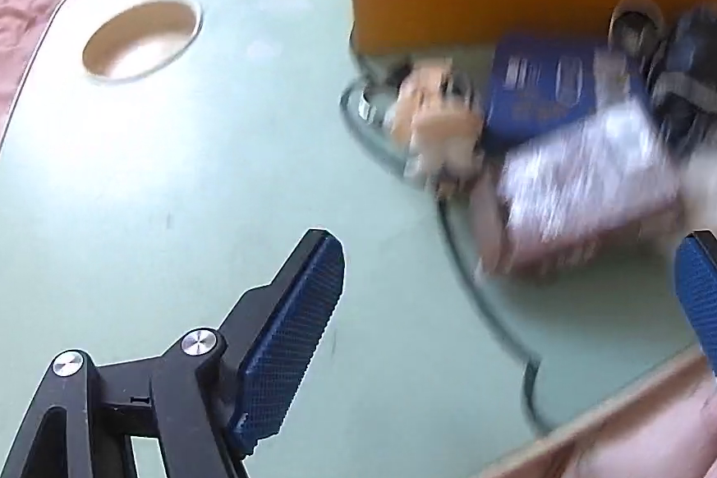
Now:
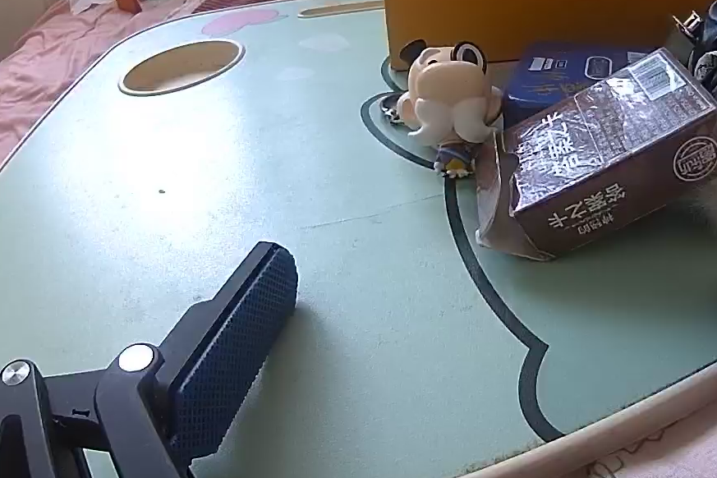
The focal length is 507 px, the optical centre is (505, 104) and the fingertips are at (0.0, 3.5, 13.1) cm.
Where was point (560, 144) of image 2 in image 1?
[547, 196]
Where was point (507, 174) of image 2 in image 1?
[503, 223]
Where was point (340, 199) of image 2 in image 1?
[341, 218]
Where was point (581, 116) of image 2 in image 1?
[564, 170]
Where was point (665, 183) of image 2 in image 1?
[633, 237]
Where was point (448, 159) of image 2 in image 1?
[439, 184]
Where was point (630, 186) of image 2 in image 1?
[605, 241]
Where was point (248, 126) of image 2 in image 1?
[228, 130]
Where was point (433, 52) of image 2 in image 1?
[421, 81]
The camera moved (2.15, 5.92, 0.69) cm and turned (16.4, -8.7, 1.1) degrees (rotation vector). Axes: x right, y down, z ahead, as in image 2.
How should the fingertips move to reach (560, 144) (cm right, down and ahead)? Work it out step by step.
Match in image 1: (547, 196)
Lens distortion: small
Without the rotation = (547, 196) rotated by (-16.4, 8.7, -1.1) degrees = (639, 362)
Parallax in y = 362 - 144 = 218 px
Pixels from centre = 362 - 104 = 258 px
Depth = (focal length · move down - pixels from centre · move ahead) / parallax = (507 · 5.92 - 258 · 0.69) / 218 = (3001.44 - 178.02) / 218 = 2823.42 / 218 = 13.0 cm
Right of the camera = (x - centre x) · depth / focal length = (560 - 505) · 13.0 / 507 = 1.4 cm
Down from the camera = (y - centre y) · depth / focal length = (144 - 104) · 13.0 / 507 = 1.0 cm
From the fingertips = (right, down, depth) - fingertips = (1.4, 1.0, 13.0) - (0.0, 3.5, 13.1) = (1.4, -2.5, -0.1) cm
Between the fingers? no
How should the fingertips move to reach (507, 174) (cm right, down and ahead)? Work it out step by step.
Match in image 1: (503, 223)
Lens distortion: small
Without the rotation = (503, 223) rotated by (-16.4, 8.7, -1.1) degrees = (590, 394)
Parallax in y = 394 - 174 = 220 px
Pixels from centre = 394 - 104 = 290 px
Depth = (focal length · move down - pixels from centre · move ahead) / parallax = (507 · 5.92 - 290 · 0.69) / 220 = (3001.44 - 200.1) / 220 = 2801.34 / 220 = 12.7 cm
Right of the camera = (x - centre x) · depth / focal length = (507 - 505) · 12.7 / 507 = 0.1 cm
Down from the camera = (y - centre y) · depth / focal length = (174 - 104) · 12.7 / 507 = 1.8 cm
From the fingertips = (right, down, depth) - fingertips = (0.1, 1.8, 12.7) - (0.0, 3.5, 13.1) = (0.1, -1.7, -0.4) cm
Between the fingers? maybe
